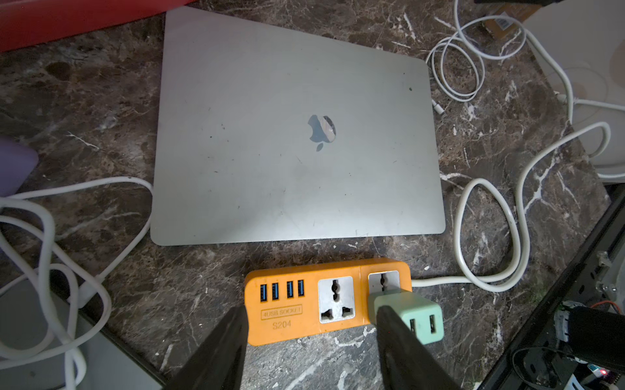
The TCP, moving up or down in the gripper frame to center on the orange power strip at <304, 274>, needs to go 5 cm down.
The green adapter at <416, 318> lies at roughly 16 cm from the camera.
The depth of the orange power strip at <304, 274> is 19 cm.
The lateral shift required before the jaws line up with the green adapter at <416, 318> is 8 cm right.
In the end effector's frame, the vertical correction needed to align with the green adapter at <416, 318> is 6 cm down.
